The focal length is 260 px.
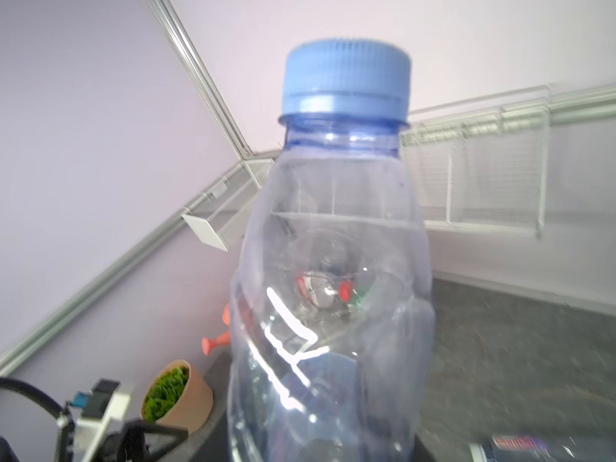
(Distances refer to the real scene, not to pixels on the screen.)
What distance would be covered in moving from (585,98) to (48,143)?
938mm

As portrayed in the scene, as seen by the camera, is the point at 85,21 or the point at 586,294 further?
the point at 85,21

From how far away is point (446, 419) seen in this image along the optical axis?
1.576ft

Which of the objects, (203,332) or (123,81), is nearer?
(123,81)

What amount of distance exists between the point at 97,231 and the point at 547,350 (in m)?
0.982

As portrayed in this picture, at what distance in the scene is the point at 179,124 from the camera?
2.382 feet

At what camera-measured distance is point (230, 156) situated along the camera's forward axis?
0.845 meters

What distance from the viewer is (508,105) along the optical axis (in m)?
0.387

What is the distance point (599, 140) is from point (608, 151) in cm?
2.2

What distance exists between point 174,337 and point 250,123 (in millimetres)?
631

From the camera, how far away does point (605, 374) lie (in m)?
0.435

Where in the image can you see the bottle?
(336, 240)

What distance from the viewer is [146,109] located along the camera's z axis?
2.186 feet

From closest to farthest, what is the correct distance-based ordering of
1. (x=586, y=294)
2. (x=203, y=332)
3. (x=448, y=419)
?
1. (x=448, y=419)
2. (x=586, y=294)
3. (x=203, y=332)

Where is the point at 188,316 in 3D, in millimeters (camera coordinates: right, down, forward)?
(-360, 240, 796)

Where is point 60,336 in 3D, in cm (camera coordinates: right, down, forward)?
(-55.0, 21.9, 59.0)

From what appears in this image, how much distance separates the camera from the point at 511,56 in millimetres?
352

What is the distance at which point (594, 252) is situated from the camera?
0.462 m
